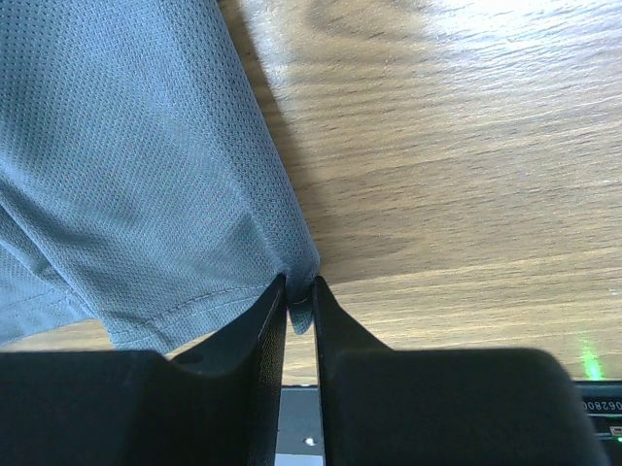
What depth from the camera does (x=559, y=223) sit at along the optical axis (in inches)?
4.60

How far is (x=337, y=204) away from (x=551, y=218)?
6.6 centimetres

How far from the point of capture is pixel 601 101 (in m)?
0.090

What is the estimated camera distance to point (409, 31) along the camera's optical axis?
0.084 m

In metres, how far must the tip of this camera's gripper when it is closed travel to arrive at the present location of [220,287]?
0.032

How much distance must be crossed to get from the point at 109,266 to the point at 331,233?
0.288 feet

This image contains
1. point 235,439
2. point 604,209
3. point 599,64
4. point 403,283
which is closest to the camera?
point 235,439

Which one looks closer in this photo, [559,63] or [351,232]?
[559,63]

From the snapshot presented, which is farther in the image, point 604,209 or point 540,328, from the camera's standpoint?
point 540,328

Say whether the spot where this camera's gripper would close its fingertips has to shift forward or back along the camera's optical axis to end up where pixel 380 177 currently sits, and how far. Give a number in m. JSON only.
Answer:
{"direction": "back", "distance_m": 0.037}

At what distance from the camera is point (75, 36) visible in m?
0.092

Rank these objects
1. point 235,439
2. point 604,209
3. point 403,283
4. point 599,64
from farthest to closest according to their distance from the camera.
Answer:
point 403,283, point 604,209, point 599,64, point 235,439

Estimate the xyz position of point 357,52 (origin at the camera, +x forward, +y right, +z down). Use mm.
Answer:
(88, 10, -42)

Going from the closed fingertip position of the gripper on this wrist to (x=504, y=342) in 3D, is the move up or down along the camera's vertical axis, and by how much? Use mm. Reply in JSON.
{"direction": "down", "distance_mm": 28}

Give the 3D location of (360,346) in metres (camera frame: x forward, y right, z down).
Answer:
(0.083, 0.010, 0.024)

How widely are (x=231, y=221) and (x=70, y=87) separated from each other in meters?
0.058

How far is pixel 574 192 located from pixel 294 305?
98mm

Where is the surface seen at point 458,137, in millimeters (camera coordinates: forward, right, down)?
(101, 38, -26)

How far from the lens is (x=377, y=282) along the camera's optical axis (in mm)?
148

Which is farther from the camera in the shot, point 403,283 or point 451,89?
point 403,283

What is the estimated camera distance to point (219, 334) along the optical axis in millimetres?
93

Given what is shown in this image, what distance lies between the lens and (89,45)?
9.3 cm

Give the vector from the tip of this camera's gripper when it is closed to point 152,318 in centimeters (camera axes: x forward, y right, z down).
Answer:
(1.5, -6.4, 1.7)

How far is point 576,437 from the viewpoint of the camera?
29mm

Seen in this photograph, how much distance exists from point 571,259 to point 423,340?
7.2cm

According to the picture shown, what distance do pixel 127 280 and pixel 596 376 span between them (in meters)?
0.217

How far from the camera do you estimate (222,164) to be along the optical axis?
0.110m
